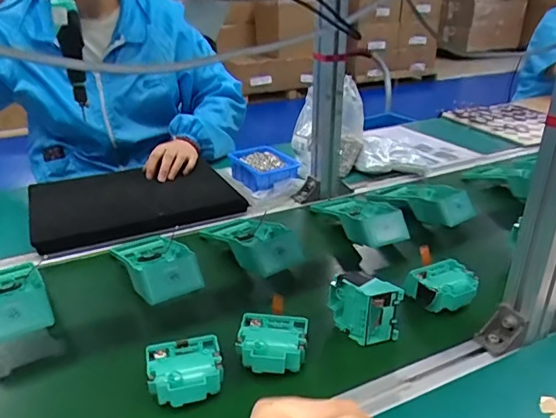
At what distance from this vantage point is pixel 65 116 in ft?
3.33

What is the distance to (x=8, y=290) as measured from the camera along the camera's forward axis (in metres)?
0.62

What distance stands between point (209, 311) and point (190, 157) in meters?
0.41

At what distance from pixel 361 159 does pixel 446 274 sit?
1.312ft

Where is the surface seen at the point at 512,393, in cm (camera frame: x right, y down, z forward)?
(24.0, 18.8, 49.6)

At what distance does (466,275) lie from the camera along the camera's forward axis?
62.3cm

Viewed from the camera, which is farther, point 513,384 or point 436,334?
point 436,334

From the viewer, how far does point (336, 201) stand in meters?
0.84

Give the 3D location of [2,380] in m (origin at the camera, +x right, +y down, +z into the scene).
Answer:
(-0.300, 0.186, 0.527)

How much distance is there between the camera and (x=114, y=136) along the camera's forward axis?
3.349ft

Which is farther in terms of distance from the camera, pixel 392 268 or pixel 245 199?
pixel 245 199

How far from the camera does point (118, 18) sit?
3.530ft

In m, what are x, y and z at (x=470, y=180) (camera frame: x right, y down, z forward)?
(0.382, -0.057, 0.959)

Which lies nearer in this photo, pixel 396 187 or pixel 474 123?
pixel 396 187

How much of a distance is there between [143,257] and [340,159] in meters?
0.44

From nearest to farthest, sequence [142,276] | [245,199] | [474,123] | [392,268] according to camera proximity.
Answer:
[142,276], [392,268], [245,199], [474,123]

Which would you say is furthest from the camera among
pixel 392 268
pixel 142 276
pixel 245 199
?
pixel 245 199

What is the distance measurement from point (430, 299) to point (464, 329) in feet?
0.23

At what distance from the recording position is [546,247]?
0.53 metres

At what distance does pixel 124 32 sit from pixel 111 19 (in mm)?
57

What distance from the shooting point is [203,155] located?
1061 mm

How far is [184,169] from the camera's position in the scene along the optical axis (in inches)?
36.87

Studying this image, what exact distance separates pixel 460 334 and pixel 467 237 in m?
0.20
